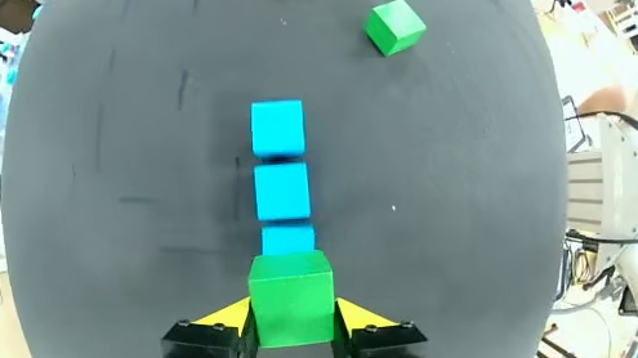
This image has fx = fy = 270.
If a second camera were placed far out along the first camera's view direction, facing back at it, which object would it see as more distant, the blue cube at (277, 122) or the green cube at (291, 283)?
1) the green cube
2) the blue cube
1) the green cube
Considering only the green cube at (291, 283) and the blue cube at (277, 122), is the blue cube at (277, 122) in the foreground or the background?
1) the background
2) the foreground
1) the background
